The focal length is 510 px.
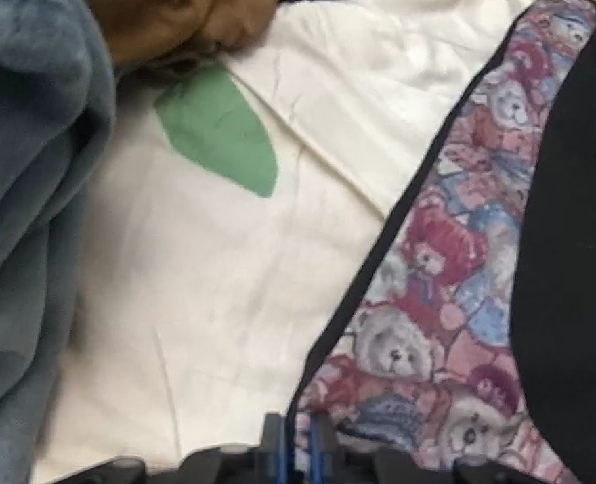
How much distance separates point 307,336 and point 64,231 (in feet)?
0.303

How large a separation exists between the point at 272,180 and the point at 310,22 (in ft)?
0.377

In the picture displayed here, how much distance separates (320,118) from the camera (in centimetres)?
22.3

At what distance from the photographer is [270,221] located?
0.638ft

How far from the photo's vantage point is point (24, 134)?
0.350 ft

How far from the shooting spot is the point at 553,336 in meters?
0.194

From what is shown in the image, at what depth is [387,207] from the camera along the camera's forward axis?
210mm

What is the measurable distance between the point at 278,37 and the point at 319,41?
24mm

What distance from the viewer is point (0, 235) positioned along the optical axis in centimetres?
11.4

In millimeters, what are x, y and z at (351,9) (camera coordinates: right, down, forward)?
(32, -140, 272)

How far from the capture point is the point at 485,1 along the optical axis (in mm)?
336

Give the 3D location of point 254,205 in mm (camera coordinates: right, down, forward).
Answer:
(-17, -15, 196)

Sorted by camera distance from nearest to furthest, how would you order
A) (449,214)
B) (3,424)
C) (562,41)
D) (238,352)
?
(3,424), (238,352), (449,214), (562,41)

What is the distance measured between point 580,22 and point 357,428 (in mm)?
339

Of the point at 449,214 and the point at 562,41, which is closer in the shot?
the point at 449,214

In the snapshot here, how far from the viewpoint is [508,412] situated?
173 millimetres

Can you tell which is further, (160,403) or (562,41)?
(562,41)

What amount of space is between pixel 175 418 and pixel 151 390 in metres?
0.012

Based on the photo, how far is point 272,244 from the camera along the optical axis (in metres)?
0.191

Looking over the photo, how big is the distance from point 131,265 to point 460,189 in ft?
0.467

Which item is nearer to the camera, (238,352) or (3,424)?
(3,424)

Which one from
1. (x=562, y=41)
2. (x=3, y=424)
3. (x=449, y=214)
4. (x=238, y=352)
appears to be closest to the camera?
(x=3, y=424)

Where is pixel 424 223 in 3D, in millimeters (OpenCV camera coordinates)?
(51, -8, 199)
